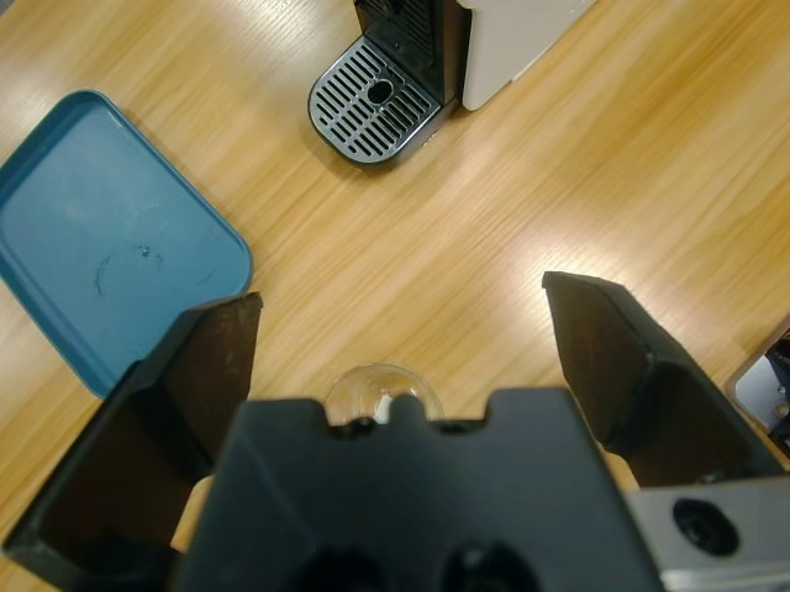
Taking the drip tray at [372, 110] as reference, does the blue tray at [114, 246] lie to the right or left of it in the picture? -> Left
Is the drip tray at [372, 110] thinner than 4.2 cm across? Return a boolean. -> False
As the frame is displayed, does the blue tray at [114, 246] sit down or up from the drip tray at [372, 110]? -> Down
